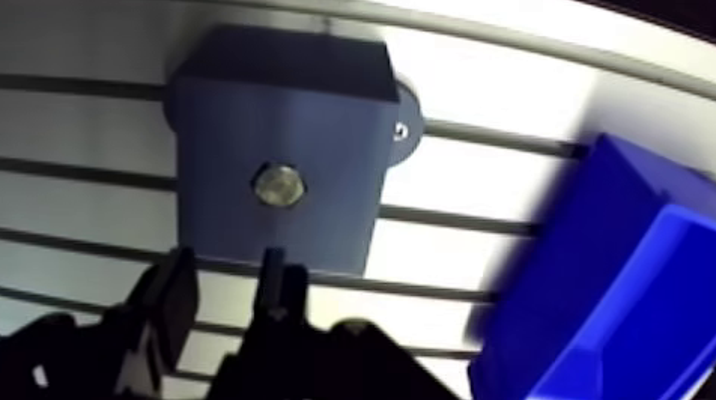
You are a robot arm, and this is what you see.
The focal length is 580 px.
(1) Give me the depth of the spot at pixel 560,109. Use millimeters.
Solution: 262 mm
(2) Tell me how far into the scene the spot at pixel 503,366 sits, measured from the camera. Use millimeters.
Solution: 295 mm
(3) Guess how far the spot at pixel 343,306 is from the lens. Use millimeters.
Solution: 328 mm
